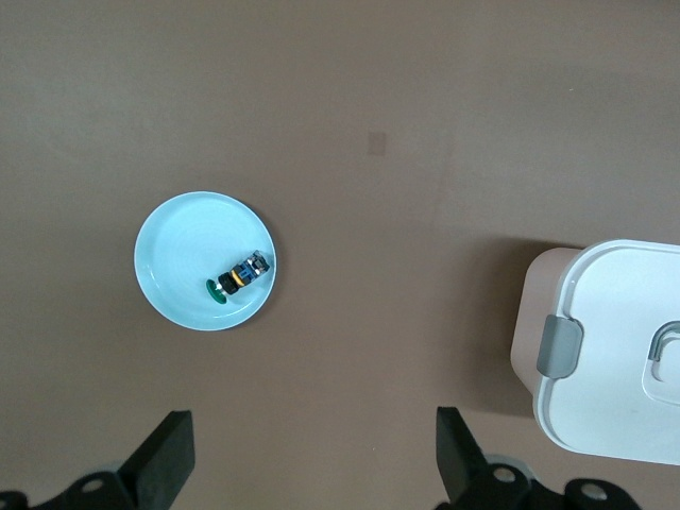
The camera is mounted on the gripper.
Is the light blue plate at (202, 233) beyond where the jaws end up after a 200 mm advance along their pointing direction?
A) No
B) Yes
B)
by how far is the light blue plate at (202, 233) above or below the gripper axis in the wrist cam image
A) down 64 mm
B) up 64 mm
B)
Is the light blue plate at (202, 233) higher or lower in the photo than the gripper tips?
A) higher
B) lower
A)
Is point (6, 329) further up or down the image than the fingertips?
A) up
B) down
A)
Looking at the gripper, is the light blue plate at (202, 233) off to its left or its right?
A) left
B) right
A)
